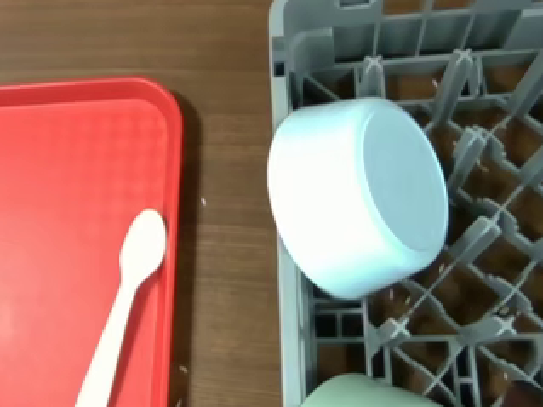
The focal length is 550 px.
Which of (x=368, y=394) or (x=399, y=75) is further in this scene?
(x=399, y=75)

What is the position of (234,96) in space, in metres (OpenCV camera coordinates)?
(-0.031, -0.087, 0.447)

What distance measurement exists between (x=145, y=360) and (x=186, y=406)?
1.69 inches

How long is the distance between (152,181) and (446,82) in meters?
0.227

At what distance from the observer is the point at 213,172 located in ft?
1.402

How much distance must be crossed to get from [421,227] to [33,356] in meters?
0.288

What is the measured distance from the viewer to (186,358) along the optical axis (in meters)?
0.384

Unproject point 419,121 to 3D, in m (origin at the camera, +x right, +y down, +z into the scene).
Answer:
(0.109, -0.061, 0.419)

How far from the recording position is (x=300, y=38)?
38.3 centimetres

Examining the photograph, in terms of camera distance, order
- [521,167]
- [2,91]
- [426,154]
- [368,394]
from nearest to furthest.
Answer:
[368,394], [426,154], [521,167], [2,91]

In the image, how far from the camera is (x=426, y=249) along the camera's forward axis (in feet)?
0.990

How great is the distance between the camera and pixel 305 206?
11.31 inches

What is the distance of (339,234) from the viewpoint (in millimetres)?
284

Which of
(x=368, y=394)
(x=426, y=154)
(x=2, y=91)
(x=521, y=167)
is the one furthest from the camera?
(x=2, y=91)

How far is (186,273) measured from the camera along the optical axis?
40.4cm

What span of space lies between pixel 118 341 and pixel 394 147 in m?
0.230

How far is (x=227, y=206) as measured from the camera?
0.417 m

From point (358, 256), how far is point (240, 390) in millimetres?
147

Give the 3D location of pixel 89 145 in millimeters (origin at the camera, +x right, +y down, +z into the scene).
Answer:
(-150, -48, 444)

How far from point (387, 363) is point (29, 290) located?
26.6 centimetres

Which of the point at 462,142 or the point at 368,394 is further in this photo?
the point at 462,142

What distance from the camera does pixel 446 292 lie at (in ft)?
1.247
